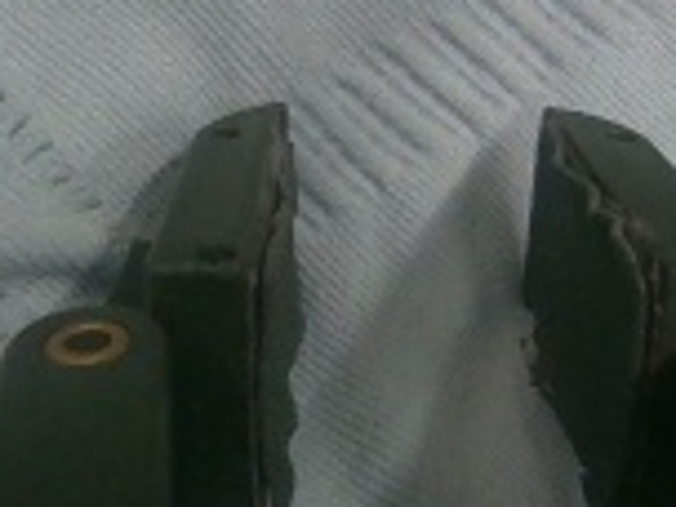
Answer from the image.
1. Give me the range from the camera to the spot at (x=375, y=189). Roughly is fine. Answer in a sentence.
It's 4 inches away.
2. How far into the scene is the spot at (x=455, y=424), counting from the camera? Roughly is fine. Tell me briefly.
Looks like 4 inches.
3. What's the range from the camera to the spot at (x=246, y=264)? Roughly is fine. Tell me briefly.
Roughly 3 inches.
